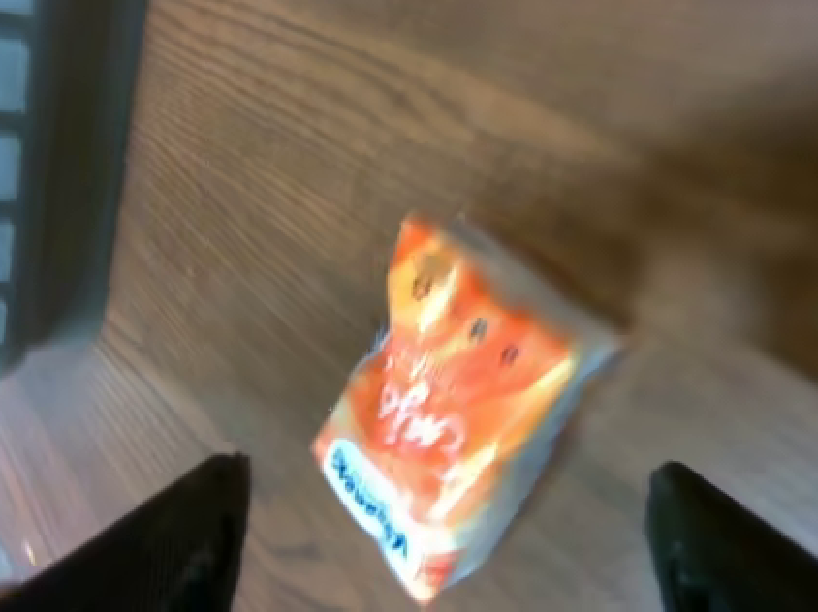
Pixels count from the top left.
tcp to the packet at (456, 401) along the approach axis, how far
~0.036 m
